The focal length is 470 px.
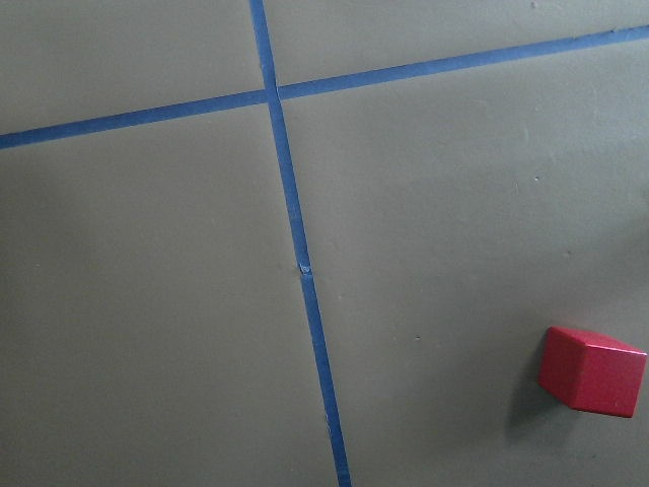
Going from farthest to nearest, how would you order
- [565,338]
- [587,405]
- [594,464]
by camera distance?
[594,464], [565,338], [587,405]

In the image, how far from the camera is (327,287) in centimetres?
36.5

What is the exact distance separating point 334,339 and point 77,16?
304 millimetres

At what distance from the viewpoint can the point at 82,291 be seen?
356 millimetres

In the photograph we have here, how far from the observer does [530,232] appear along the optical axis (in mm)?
369

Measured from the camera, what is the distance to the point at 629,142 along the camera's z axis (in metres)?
0.367

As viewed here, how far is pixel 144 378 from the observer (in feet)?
1.193

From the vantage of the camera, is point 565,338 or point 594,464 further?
point 594,464

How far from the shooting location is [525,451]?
0.384m

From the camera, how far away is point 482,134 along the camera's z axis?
0.361 metres

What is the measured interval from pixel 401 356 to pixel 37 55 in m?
0.353

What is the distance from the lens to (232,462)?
37.2cm

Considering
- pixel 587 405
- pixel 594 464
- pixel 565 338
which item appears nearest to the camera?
pixel 587 405

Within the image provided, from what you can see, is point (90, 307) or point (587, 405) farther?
point (90, 307)

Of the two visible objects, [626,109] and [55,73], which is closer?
[55,73]

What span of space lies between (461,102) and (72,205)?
30.2cm

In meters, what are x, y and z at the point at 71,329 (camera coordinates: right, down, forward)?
(-0.192, 0.063, 0.358)

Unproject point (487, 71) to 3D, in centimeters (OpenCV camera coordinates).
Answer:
(12.3, -13.2, 35.7)

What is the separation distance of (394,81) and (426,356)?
214 millimetres

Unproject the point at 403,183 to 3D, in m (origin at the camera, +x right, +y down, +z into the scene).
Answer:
(0.060, -0.048, 0.361)

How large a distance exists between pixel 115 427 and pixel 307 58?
318 millimetres

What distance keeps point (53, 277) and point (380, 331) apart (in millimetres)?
252

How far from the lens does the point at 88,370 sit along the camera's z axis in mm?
361
